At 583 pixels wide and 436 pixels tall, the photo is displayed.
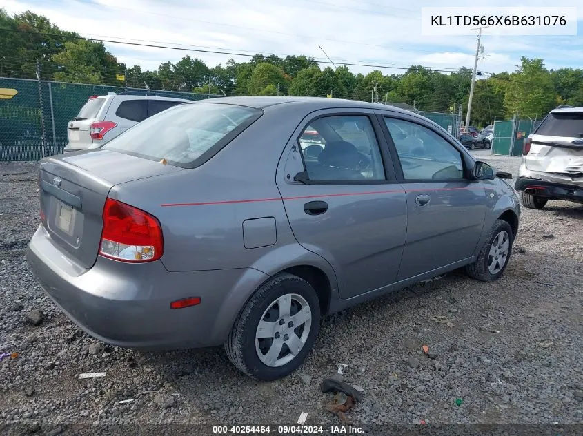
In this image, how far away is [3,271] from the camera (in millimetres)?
4262

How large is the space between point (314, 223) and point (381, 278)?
90 cm

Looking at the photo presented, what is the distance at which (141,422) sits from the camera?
2.38 m

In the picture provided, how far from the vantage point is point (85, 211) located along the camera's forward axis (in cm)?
239

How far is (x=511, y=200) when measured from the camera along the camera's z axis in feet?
15.0

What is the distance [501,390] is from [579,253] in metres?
3.82

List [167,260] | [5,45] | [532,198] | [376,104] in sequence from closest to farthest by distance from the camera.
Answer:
[167,260], [376,104], [532,198], [5,45]

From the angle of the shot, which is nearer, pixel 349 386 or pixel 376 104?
pixel 349 386

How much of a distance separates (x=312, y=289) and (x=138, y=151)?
55.8 inches

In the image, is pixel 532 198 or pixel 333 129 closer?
pixel 333 129

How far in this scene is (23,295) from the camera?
376 cm

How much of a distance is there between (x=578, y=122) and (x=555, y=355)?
18.0 ft

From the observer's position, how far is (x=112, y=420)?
2.38m

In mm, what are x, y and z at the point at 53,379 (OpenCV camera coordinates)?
(-1424, 970, 2684)

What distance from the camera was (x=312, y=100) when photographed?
3.11 meters

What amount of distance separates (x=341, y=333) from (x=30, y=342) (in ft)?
7.18

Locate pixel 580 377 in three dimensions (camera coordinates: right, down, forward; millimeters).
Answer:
(1910, 1058, 2965)

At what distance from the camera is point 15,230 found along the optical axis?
18.4 ft

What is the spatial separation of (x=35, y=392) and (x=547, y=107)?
60.1m

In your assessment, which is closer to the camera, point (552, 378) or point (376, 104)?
point (552, 378)

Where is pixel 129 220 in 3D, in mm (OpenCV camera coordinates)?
(-788, 13, 2182)

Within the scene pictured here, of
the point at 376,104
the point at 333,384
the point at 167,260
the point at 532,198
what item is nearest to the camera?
the point at 167,260

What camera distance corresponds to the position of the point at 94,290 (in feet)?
7.41
